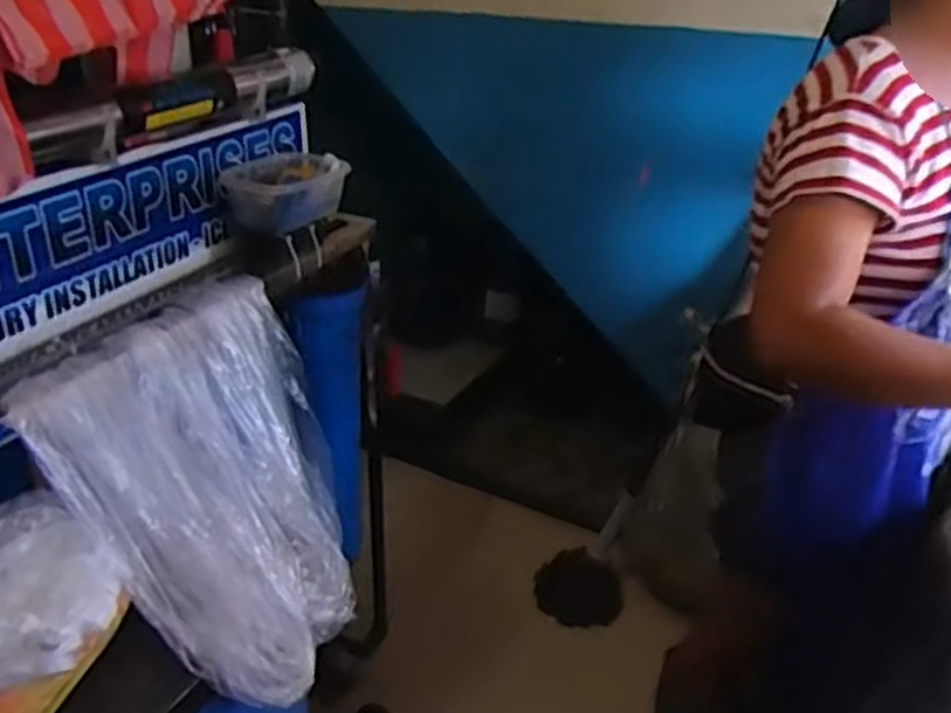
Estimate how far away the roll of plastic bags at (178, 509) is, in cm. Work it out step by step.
Edges: (110, 335), (305, 696)
Real size ≈ 44.7 cm
Size in pixels = sqrt((305 - 110)^2 + (696 - 335)^2) = 410 px
Focal length ≈ 830 px
Distance = focal length * real size / size in pixels = 830 * 44.7 / 410 = 90.5 cm
